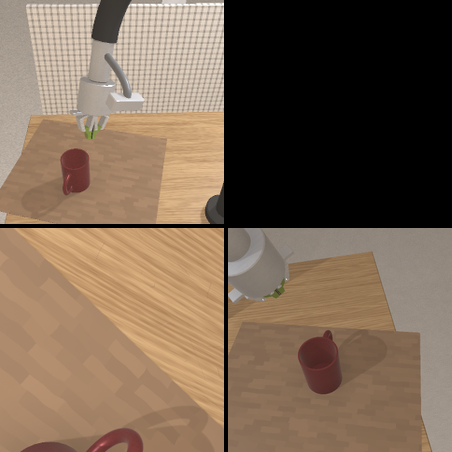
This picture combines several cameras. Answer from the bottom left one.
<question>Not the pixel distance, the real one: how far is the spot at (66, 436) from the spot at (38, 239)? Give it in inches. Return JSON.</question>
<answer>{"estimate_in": 6}</answer>
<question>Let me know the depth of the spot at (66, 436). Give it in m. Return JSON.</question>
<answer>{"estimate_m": 0.31}</answer>
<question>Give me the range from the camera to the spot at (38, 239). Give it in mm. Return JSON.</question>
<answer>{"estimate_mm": 299}</answer>
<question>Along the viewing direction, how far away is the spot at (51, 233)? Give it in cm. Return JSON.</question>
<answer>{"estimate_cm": 30}</answer>
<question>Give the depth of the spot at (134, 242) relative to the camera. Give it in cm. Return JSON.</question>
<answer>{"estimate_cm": 32}</answer>
